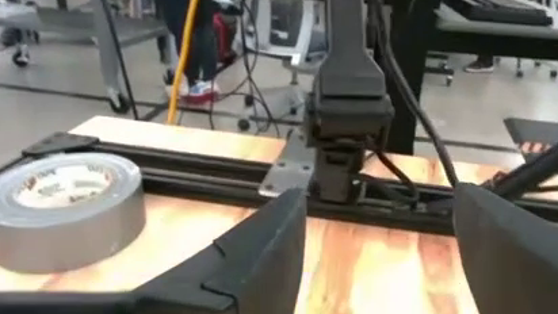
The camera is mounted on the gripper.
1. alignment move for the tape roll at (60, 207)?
Left by 26.4 centimetres, down by 14.2 centimetres.
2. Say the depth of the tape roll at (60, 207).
Around 38.7 centimetres.
